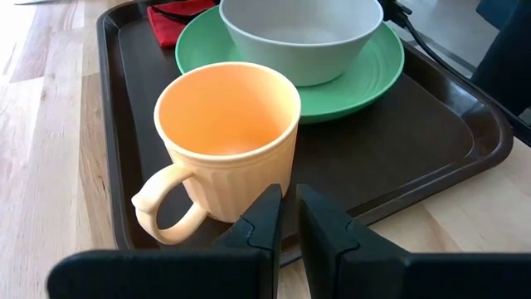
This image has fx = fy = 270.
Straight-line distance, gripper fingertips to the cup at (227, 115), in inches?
4.7 inches
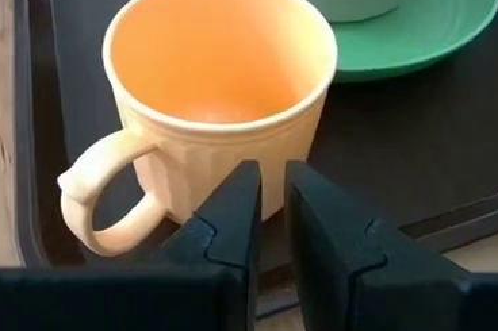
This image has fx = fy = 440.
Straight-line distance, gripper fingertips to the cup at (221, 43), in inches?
4.4 inches
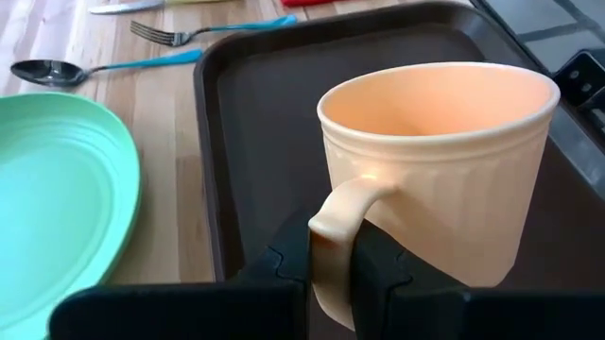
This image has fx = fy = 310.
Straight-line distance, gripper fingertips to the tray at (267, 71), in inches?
11.5 inches
